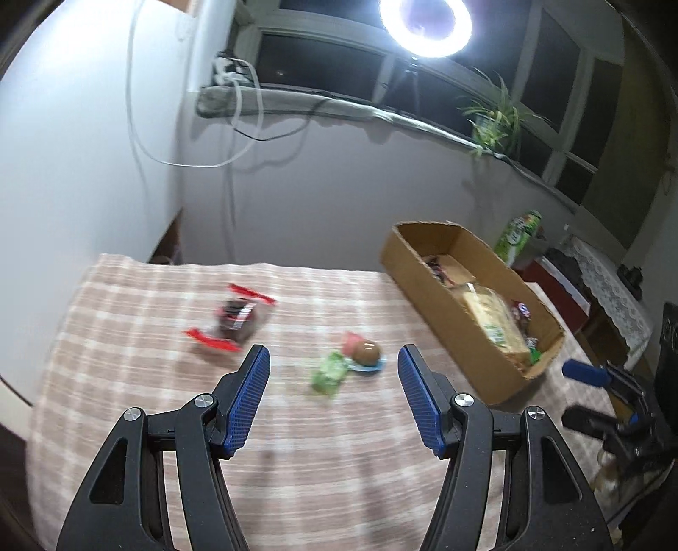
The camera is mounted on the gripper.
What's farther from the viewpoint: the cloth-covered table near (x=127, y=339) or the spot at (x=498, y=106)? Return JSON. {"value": "spot at (x=498, y=106)"}
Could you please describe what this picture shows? A robot gripper with blue-padded fingers is held over a table with a checked cloth, where a few small wrapped items lie beside an open box, with a bright ring light and a plant by the windows behind.
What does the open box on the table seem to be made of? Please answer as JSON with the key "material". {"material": "cardboard"}
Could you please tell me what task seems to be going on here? The robot seems to be moving small packaged items between the table and the open box.
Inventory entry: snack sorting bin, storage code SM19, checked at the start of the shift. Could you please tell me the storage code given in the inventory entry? Storage code SM19
